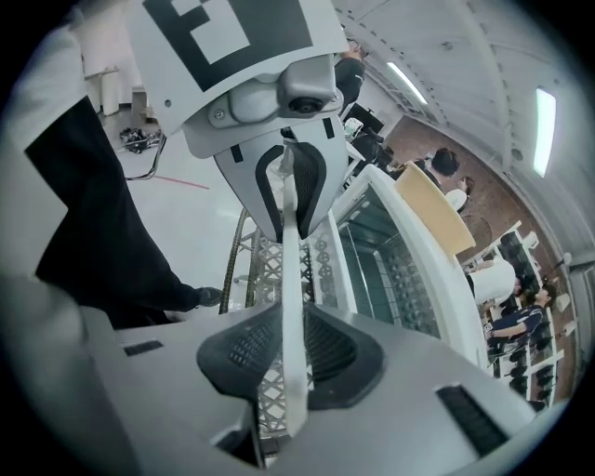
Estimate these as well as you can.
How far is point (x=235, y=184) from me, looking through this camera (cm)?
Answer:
~10.5 centimeters
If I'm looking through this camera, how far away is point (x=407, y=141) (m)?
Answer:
~3.093 meters
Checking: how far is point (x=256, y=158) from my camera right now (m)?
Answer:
~0.097 meters
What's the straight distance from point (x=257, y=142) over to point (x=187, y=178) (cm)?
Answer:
~164.3 centimeters
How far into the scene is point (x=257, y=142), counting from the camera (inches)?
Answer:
~3.6 inches
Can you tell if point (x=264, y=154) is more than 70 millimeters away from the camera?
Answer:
yes
